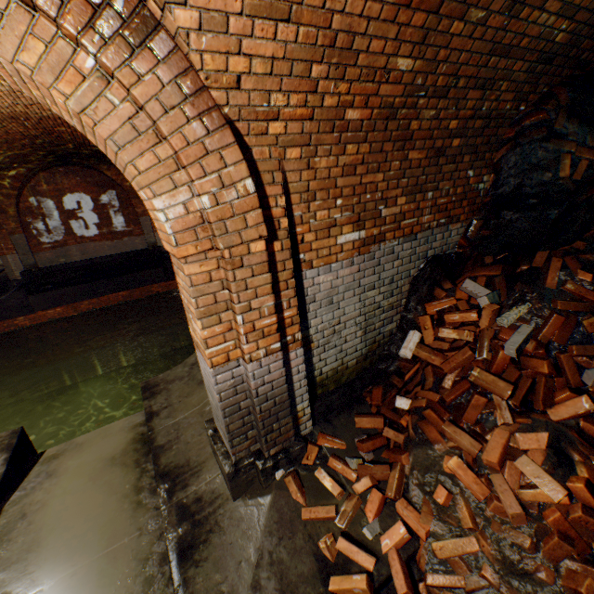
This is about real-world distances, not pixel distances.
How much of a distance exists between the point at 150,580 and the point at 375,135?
177 inches

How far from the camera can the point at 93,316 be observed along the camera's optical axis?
42.8 feet

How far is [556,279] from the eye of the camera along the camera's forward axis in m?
2.73

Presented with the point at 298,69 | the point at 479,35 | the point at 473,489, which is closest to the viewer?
the point at 298,69

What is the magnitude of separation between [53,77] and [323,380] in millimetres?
3349

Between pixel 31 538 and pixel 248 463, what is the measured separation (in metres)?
2.42

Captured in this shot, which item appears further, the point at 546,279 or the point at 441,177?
the point at 441,177

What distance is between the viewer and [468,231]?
415 cm

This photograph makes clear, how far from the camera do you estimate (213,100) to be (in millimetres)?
1917

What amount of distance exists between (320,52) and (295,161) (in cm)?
73

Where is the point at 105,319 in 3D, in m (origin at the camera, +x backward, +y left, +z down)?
(-13.30, 8.59, 1.02)

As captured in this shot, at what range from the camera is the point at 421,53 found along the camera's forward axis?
2463 millimetres

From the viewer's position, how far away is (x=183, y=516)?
9.75ft

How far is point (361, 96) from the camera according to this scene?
2.47 m

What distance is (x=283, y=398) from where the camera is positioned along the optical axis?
2.90 m

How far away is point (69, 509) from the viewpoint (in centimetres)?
333

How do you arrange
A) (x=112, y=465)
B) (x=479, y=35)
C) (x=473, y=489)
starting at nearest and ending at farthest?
(x=473, y=489) → (x=479, y=35) → (x=112, y=465)

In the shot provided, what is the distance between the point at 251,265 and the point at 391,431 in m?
2.23

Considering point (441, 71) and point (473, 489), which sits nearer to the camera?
point (473, 489)

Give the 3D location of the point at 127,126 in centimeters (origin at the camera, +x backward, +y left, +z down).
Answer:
(-185, 106, -106)

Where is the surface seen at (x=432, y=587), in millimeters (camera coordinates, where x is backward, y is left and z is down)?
(-2242, -1027, 2190)

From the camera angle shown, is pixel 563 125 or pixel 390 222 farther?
pixel 563 125

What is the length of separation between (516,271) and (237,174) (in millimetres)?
2829
